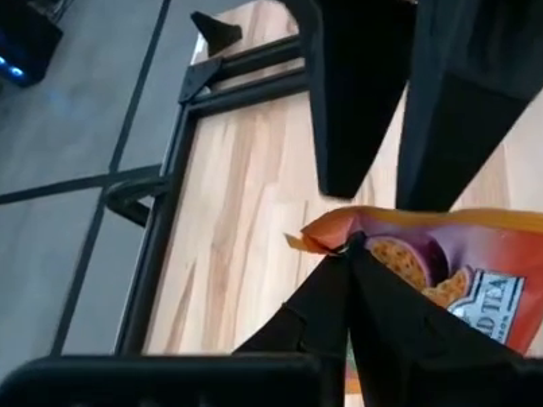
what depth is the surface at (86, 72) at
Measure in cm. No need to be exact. 296 cm
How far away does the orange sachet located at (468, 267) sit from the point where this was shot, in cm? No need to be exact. 10 cm
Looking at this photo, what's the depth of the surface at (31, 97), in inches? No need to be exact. 128 in
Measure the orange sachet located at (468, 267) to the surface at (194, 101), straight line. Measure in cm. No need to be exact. 50 cm
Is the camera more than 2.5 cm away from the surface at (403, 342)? yes
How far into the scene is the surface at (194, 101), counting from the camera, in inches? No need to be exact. 22 in
